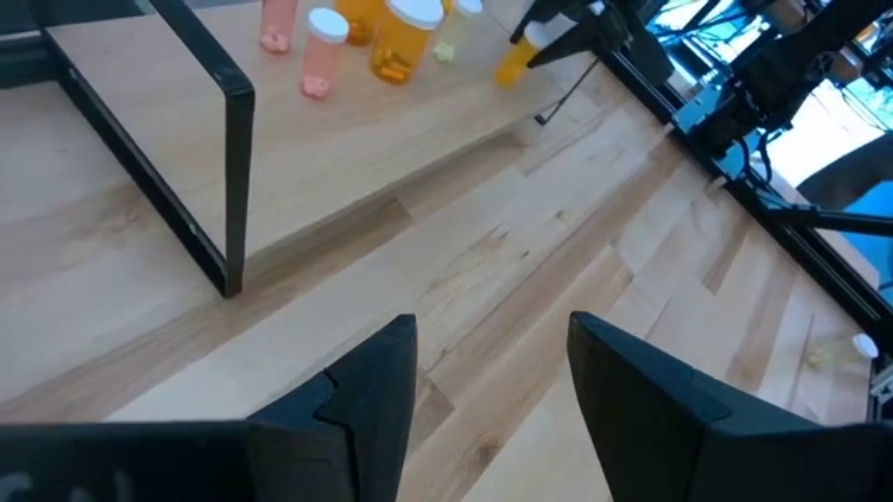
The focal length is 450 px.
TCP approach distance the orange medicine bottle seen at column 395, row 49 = 12 inches
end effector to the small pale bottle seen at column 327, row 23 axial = 9 inches
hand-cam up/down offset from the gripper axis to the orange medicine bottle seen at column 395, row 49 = Up: 3 inches
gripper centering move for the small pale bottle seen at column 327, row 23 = Left: 4 inches; up: 4 inches
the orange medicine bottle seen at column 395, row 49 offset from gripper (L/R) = Left: 2 inches
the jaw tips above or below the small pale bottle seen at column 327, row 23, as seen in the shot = Below
